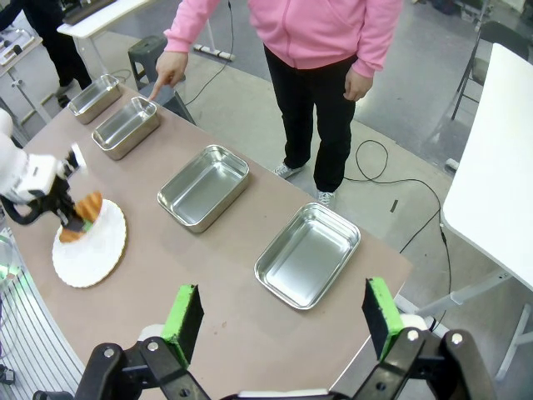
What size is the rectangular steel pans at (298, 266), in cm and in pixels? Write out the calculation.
Physical size ≈ 19.0 cm
Edge pixels: (276, 296), (337, 214)
Apparent size = sqrt((337 - 276)^2 + (296 - 214)^2) = 102 px
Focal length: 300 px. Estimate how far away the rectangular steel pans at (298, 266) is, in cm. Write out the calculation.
Depth = focal length * physical size / apparent size = 300 * 19.0 / 102 = 55.9 cm
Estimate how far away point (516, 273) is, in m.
0.495
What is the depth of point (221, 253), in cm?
59.7
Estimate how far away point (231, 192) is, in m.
0.618
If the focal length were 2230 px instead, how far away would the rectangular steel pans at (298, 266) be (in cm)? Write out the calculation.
Depth = focal length * physical size / apparent size = 2230 * 19.0 / 102 = 415.4 cm
